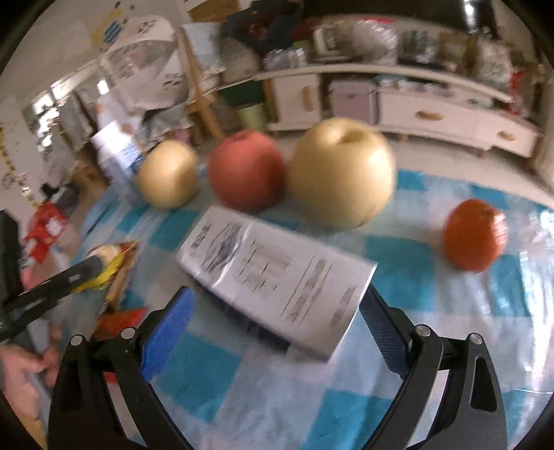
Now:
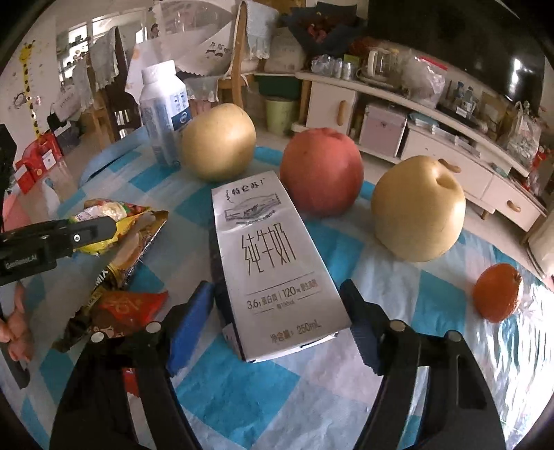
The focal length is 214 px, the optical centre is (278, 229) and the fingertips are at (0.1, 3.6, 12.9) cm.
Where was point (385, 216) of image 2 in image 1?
[298, 193]
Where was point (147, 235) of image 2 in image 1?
[128, 266]
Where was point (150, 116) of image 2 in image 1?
[111, 173]
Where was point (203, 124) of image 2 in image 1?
[145, 169]
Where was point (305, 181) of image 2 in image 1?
[223, 187]
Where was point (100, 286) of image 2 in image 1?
[103, 314]
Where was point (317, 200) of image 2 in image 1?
[240, 199]
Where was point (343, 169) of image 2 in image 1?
[253, 164]
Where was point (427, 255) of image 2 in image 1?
[355, 217]
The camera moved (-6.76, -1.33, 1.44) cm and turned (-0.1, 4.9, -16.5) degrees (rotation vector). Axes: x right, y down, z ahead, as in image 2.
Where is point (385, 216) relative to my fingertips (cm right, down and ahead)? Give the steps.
Match in image 1: (298, 193)
Lens distortion: too large to triangulate
Depth: about 14.0 cm
Right of the camera: about 7.7 cm
Down from the camera: about -0.9 cm
From the fingertips = (right, down, depth) - fingertips = (7.7, -0.9, 14.0) - (0.1, 3.6, 12.9) = (7.6, -4.5, 1.1) cm
If I closed now, would that point be between the fingertips? no
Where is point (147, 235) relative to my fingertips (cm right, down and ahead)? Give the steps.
Match in image 1: (128, 266)
Lens distortion: too large to triangulate
Depth: about 14.5 cm
Right of the camera: about -10.3 cm
Down from the camera: about 0.5 cm
From the fingertips = (right, down, depth) - fingertips = (-10.3, 0.5, 14.5) - (0.1, 3.6, 12.9) = (-10.4, -3.1, 1.6) cm
If I closed now, would that point be between the fingertips? no
